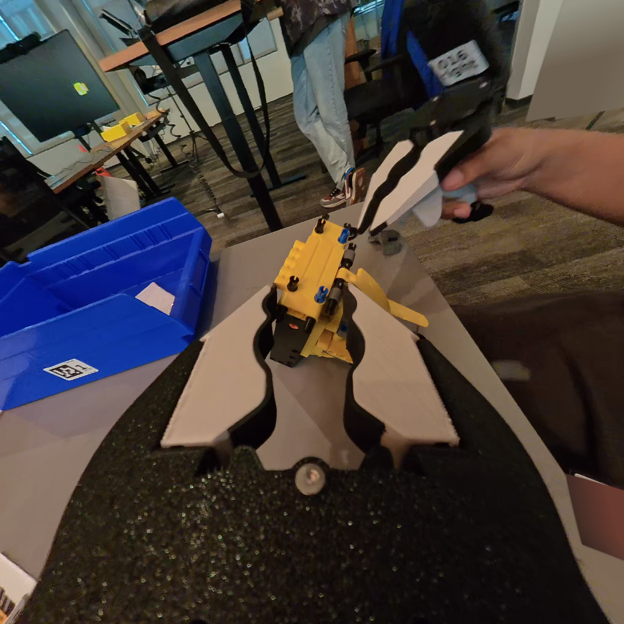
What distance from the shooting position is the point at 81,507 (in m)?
0.05

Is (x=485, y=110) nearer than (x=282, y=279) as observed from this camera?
No

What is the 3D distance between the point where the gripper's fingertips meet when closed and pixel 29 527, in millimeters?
314

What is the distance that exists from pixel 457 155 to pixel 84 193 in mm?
2865

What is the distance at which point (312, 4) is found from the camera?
1.15 m

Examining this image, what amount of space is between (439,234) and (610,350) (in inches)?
50.57

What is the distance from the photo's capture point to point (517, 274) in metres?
1.12

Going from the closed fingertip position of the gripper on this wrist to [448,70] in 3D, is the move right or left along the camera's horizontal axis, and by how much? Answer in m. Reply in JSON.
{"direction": "right", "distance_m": 0.119}

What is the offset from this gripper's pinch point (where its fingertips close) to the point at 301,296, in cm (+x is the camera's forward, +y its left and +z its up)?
(-1.4, 0.5, -0.6)

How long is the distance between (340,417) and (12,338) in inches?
11.82

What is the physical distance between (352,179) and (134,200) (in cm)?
225.0

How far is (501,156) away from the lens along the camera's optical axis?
23.4 cm

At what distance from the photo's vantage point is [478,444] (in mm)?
62

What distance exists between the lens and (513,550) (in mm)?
43

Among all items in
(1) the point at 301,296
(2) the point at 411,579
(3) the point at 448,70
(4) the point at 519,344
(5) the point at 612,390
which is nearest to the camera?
(2) the point at 411,579

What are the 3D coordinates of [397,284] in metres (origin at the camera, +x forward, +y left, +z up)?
(0.280, -0.091, 0.029)

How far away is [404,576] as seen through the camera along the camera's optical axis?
4.0 cm

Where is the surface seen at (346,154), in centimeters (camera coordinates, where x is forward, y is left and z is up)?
(164.7, -21.6, 98.9)

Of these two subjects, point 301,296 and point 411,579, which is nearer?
point 411,579

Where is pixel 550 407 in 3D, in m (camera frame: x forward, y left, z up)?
(0.284, -0.258, -0.103)

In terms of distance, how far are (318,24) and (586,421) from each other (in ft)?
5.58

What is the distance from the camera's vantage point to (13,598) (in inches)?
7.40

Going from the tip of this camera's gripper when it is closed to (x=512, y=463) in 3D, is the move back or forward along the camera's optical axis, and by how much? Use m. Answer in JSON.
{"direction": "back", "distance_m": 0.094}

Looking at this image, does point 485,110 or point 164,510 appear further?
point 485,110

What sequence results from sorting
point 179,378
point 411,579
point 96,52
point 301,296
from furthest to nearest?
point 96,52, point 301,296, point 179,378, point 411,579

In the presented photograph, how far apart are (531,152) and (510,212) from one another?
1.46 meters

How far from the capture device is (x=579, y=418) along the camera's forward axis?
0.883 ft
